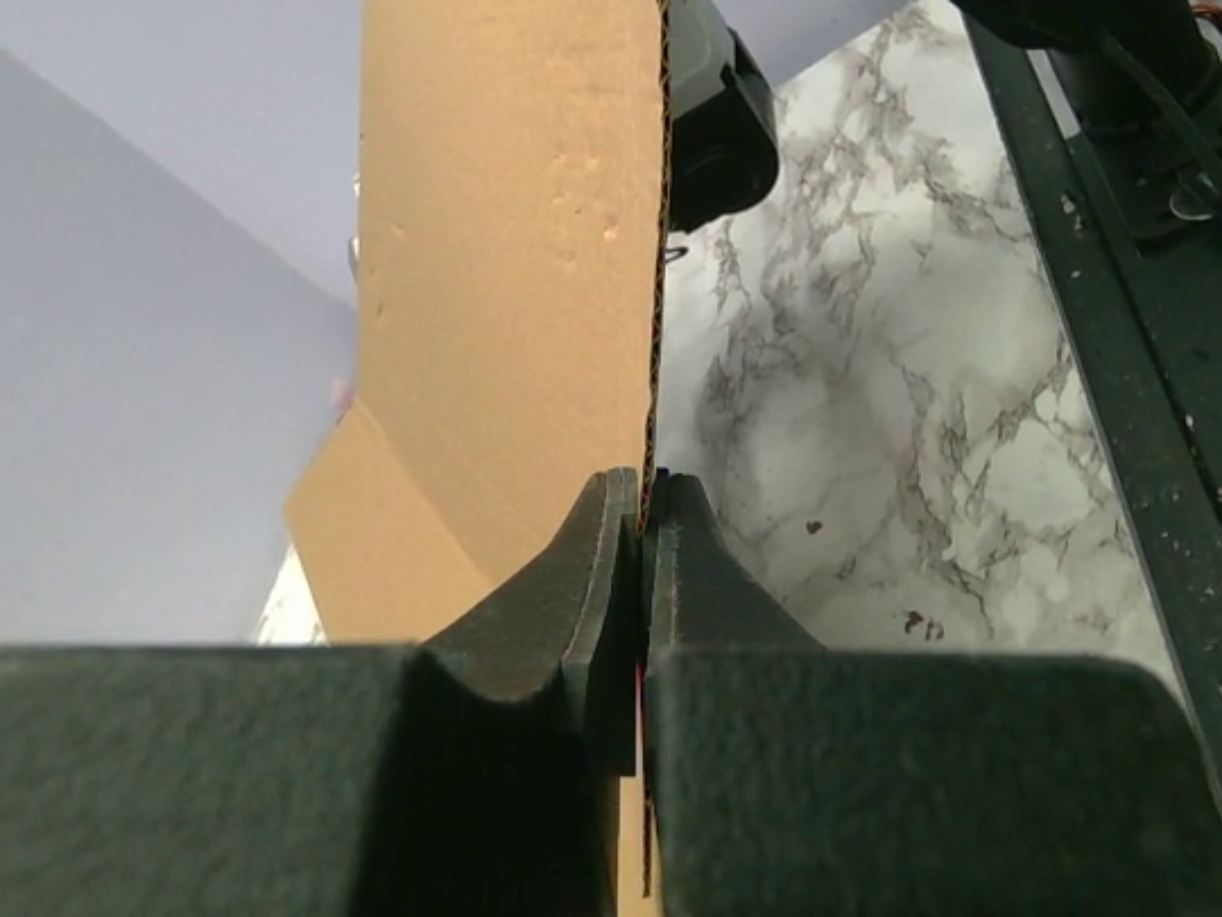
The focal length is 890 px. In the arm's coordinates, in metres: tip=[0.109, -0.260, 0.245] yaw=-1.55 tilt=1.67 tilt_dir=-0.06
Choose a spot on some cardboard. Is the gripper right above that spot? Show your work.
Cardboard: pixel (514, 46)
Spot straight below the gripper: (1128, 881)
Gap right in the image ≈ -0.005 m
Gap up in the image ≈ 0.103 m
Image right, in the arm's axes = (cos(yaw), sin(yaw)) = (cos(-1.55), sin(-1.55)) = (0.021, -1.000)
Image up, in the arm's axes = (-sin(yaw), cos(yaw)) = (1.000, 0.021)
Move = gap right × image right + gap up × image up = -0.005 × (0.021, -1.000) + 0.103 × (1.000, 0.021) = (0.103, 0.007) m
Goal = tip + move = (0.109, -0.260) + (0.103, 0.007) = (0.212, -0.253) m
Length of the move = √(0.103² + 0.007²) = 0.103 m
Lined up (within 0.02 m)? 0.103 ≥ 0.02, so no
